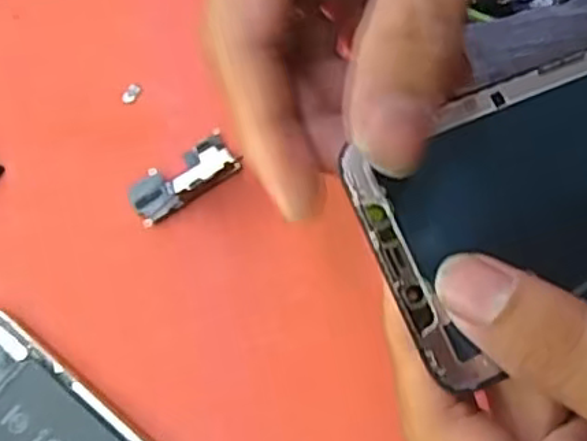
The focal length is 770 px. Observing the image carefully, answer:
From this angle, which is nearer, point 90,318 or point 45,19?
point 90,318

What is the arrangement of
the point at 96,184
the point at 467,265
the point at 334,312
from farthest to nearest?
the point at 96,184 > the point at 334,312 > the point at 467,265

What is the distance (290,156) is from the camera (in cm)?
19.5

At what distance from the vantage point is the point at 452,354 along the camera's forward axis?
179 mm

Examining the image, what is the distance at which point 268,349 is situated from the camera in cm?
24.4

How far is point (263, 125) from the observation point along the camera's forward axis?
0.192 meters

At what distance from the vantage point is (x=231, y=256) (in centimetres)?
25.3

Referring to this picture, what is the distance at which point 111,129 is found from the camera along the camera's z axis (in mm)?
280

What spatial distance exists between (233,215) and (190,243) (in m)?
0.016

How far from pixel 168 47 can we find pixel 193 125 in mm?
33

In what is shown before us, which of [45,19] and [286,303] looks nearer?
[286,303]

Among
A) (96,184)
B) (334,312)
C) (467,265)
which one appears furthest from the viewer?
(96,184)

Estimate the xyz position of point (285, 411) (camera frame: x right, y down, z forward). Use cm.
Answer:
(-0.1, 5.6, 23.9)

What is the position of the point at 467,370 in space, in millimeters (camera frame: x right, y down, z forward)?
(40, 35, 178)

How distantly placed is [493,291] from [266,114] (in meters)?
0.069

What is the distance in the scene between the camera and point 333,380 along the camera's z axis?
0.787 feet

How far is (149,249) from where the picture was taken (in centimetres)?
26.0

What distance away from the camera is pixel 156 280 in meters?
0.256

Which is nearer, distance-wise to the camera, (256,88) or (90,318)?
(256,88)

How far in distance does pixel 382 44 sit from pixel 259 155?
0.144ft

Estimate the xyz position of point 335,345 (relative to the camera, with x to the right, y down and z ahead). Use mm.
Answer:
(14, 38, 243)

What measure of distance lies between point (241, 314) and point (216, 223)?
3.0cm

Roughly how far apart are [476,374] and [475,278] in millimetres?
22
